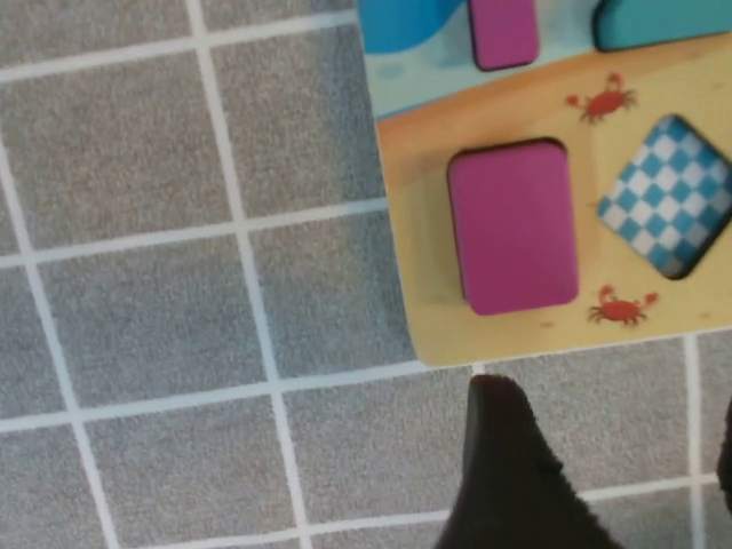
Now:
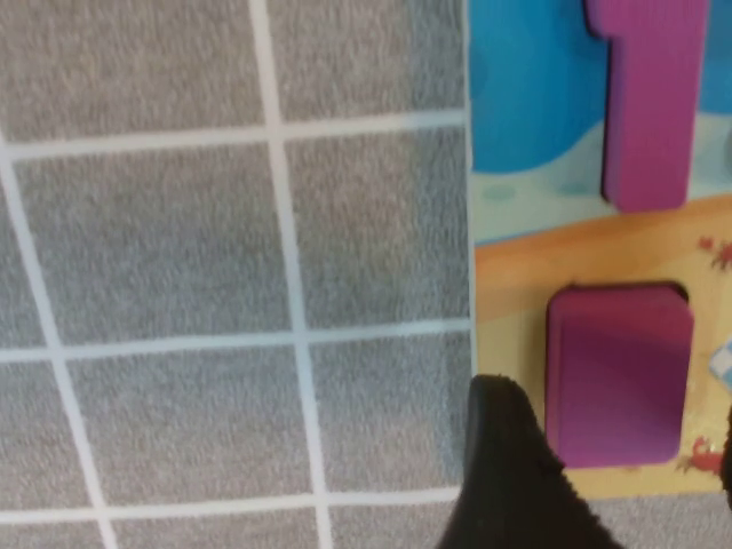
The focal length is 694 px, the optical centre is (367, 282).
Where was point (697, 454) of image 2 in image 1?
[604, 303]
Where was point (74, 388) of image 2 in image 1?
[49, 294]
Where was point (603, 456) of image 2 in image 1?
[508, 300]
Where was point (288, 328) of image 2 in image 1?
[230, 220]
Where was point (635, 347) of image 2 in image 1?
[520, 192]
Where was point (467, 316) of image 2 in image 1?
[383, 194]
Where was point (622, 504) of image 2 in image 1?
[551, 369]
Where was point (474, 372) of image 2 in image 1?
[394, 244]
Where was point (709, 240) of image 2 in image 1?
[574, 97]
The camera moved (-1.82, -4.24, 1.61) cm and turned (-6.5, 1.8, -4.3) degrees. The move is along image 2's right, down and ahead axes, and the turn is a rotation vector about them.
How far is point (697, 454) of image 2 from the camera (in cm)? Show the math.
Same point in image 1: (604, 303)
Lens distortion: small
With the camera's turn undone = (604, 303) rotated by (6.5, -1.8, 4.3) degrees = (581, 241)
Shift in y = 241 - 454 = -213 px
Pixels from centre = 241 - 282 = -41 px
Depth = (focal length * move down - pixels from centre * move ahead) / shift = (694 * (-4.24) - (-41) * 1.61) / (-213) = (-2942.56 - (-66.01)) / (-213) = -2876.55 / (-213) = 13.5 cm
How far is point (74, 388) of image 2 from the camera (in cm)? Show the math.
Same point in image 1: (49, 294)
Lens distortion: small
With the camera's turn undone = (49, 294) rotated by (6.5, -1.8, 4.3) degrees = (23, 189)
Shift in y = 189 - 388 = -199 px
Pixels from centre = 189 - 282 = -93 px
Depth = (focal length * move down - pixels from centre * move ahead) / shift = (694 * (-4.24) - (-93) * 1.61) / (-199) = (-2942.56 - (-149.73)) / (-199) = -2792.83 / (-199) = 14.0 cm
